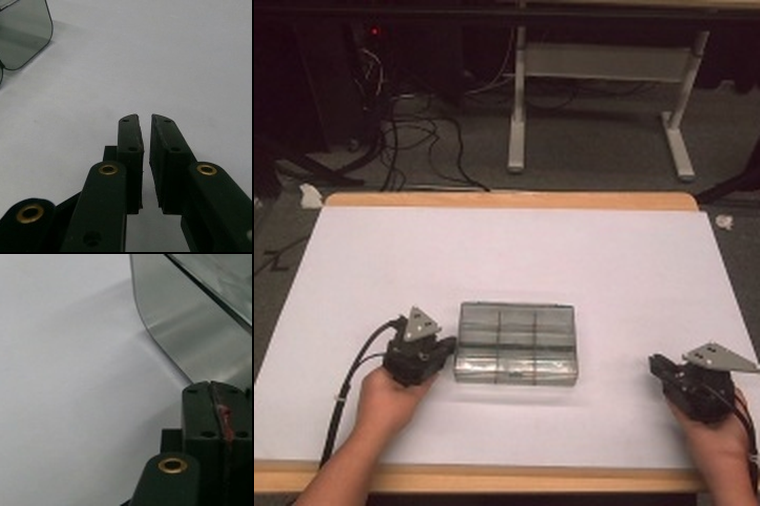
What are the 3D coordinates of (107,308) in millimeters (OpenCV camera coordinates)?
(-7, -31, 152)

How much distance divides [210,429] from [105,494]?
0.046 meters

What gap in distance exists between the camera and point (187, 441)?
7.5cm

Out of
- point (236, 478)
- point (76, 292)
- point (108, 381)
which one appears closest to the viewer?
point (236, 478)

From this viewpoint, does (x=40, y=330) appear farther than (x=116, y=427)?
Yes

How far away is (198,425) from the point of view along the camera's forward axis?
0.261 feet

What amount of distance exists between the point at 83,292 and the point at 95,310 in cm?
1.2

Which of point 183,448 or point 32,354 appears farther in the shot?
point 32,354

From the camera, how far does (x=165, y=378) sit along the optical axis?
12.9 centimetres

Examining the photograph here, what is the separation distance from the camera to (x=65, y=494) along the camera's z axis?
10.9 cm

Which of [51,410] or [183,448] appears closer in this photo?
[183,448]

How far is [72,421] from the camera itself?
4.83 inches

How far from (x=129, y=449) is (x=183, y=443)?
0.126 feet

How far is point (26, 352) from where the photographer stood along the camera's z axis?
0.463ft

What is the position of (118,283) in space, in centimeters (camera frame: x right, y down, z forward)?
(-0.3, -4.4, 16.0)

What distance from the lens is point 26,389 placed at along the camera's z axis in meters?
0.132

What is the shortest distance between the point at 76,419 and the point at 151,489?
0.210 ft

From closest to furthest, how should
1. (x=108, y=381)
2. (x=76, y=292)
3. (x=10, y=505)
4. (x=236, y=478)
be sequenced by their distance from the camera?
(x=236, y=478) → (x=10, y=505) → (x=108, y=381) → (x=76, y=292)

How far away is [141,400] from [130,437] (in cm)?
1.5

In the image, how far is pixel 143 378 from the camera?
13.0 cm

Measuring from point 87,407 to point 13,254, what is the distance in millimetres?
94

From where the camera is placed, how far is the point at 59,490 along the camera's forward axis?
4.31 inches

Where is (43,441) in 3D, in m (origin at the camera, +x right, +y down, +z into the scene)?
(-0.027, 0.021, 0.119)
